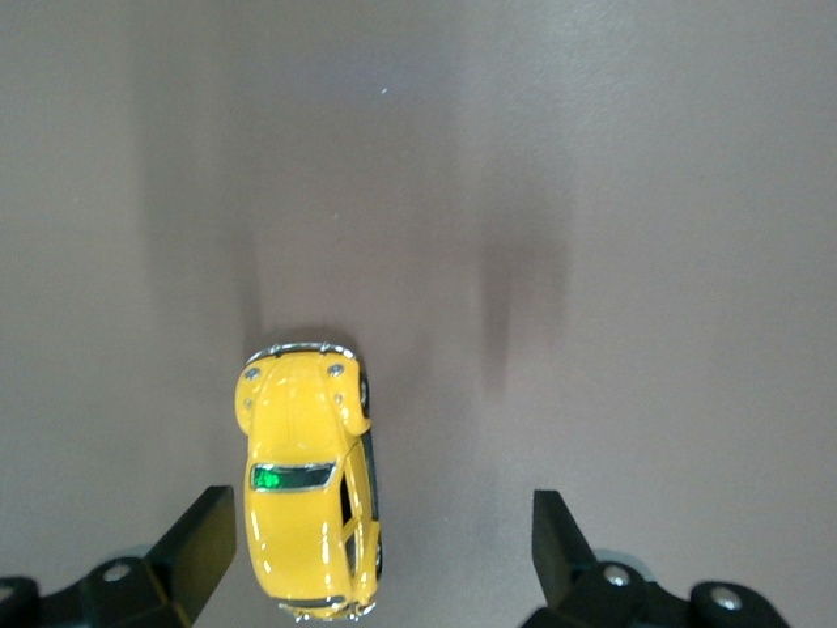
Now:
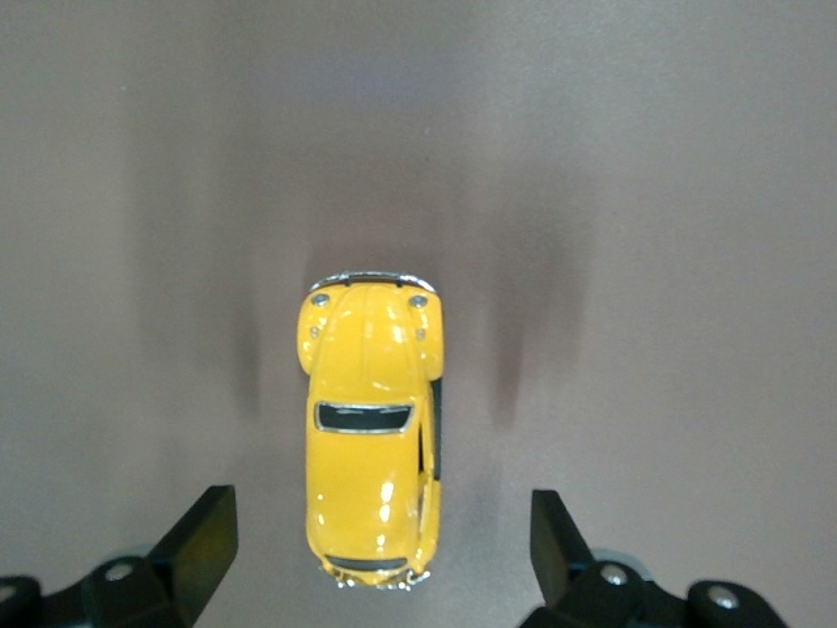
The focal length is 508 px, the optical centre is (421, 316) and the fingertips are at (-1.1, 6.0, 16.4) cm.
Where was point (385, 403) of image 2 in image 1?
[310, 462]
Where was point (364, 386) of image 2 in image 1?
[292, 448]
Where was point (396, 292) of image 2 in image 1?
[319, 361]
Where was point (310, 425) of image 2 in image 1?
[248, 486]
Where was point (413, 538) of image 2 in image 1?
[345, 578]
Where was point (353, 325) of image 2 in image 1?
[280, 396]
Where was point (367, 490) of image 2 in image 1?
[300, 539]
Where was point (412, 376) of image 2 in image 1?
[333, 437]
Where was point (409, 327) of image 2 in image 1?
[328, 394]
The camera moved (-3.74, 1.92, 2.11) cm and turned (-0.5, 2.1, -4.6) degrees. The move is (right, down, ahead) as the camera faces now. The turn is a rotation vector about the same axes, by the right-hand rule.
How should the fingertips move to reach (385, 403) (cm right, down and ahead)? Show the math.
Same point in image 1: (310, 462)
Lens distortion: small
Without the rotation = (310, 462) rotated by (0.5, -2.1, 4.6) degrees = (279, 448)
Disparity in x = 279 − 385 = -106 px
Pixels from centre = 279 − 421 = -142 px
Depth = (focal length × move right − pixels from centre × move ahead) / disparity = (508 × (-3.74) − (-142) × 2.11) / (-106) = (-1899.92 − (-299.62)) / (-106) = -1600.3 / (-106) = 15.1 cm
Right of the camera = (x − centre x) × depth / focal length = (385 − 421) × 15.1 / 508 = -1.1 cm
Down from the camera = (y − centre y) × depth / focal length = (403 − 316) × 15.1 / 508 = 2.6 cm
From the fingertips = (right, down, depth) − fingertips = (-1.1, 2.6, 15.1) − (-1.1, 6.0, 16.4) = (0.0, -3.4, -1.3) cm
Would the fingertips close on that exact spot? no
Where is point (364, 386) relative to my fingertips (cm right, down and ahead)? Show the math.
Same point in image 1: (292, 448)
Lens distortion: small
Without the rotation = (292, 448) rotated by (0.5, -2.1, 4.6) degrees = (262, 433)
Disparity in x = 262 − 364 = -102 px
Pixels from centre = 262 − 421 = -159 px
Depth = (focal length × move right − pixels from centre × move ahead) / disparity = (508 × (-3.74) − (-159) × 2.11) / (-102) = (-1899.92 − (-335.49)) / (-102) = -1564.43 / (-102) = 15.3 cm
Right of the camera = (x − centre x) × depth / focal length = (364 − 421) × 15.3 / 508 = -1.7 cm
Down from the camera = (y − centre y) × depth / focal length = (386 − 316) × 15.3 / 508 = 2.1 cm
From the fingertips = (right, down, depth) − fingertips = (-1.7, 2.1, 15.3) − (-1.1, 6.0, 16.4) = (-0.6, -3.9, -1.1) cm
Would the fingertips close on that exact spot? no
